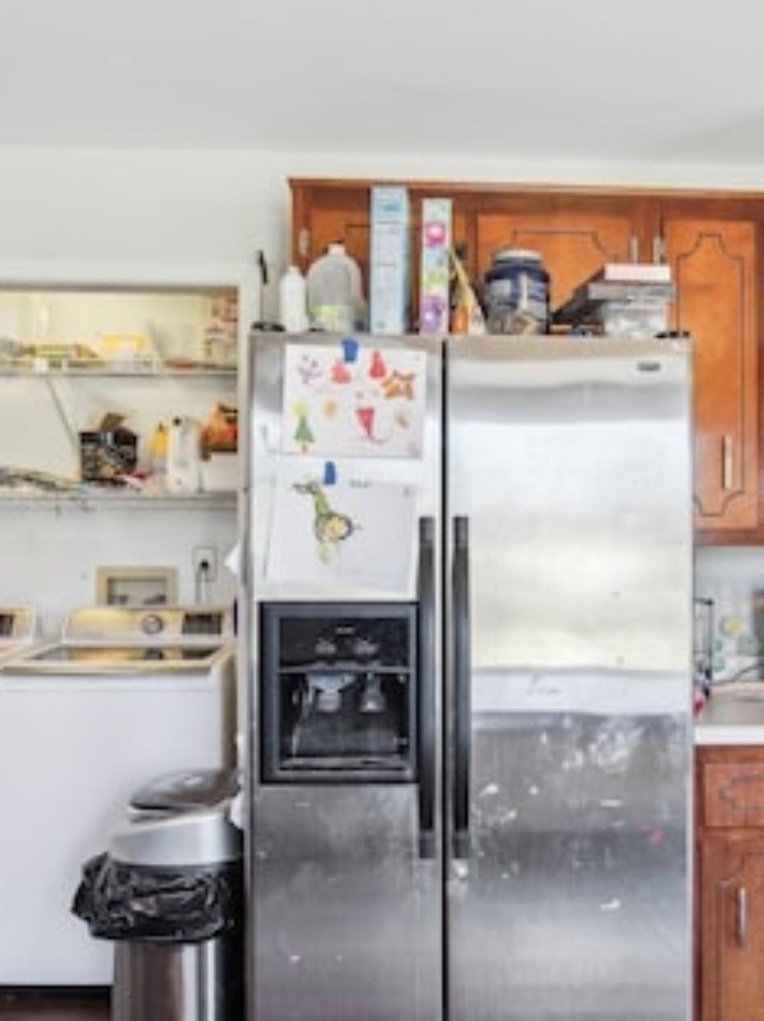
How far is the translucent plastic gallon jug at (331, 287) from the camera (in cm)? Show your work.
Edge pixels: (337, 240), (344, 333)
Physical size ≈ 22.6 cm
Apparent size = √((344 - 337)² + (333 - 240)²) = 93 px
Focal length ≈ 1020 px
Depth = focal length · physical size / apparent size = 1020 · 22.6 / 93 = 247.9 cm
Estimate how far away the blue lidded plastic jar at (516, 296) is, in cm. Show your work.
Edge pixels: (516, 247), (516, 334)
Physical size ≈ 21.2 cm
Apparent size = 334 - 247 = 87 px
Depth = focal length · physical size / apparent size = 1020 · 21.2 / 87 = 248.6 cm
